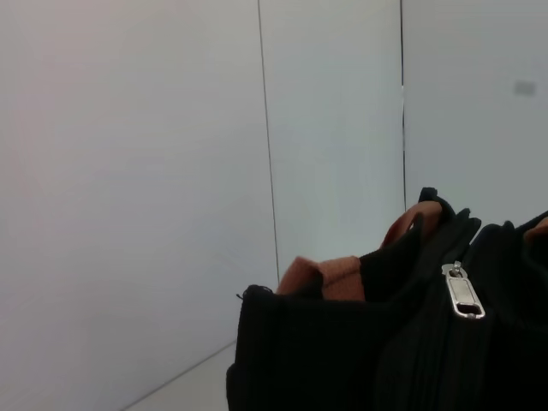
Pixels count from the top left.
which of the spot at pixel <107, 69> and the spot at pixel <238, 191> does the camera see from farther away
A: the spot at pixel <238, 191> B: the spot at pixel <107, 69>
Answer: A
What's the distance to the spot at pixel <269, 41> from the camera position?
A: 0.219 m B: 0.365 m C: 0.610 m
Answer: C
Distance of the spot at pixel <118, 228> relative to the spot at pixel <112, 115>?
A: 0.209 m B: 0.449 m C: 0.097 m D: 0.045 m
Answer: C
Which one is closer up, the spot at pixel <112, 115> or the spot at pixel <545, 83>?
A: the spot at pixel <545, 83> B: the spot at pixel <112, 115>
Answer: B
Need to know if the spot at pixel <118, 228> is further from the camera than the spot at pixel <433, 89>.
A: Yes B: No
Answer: B
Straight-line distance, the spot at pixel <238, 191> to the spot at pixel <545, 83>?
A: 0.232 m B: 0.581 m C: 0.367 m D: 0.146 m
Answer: B
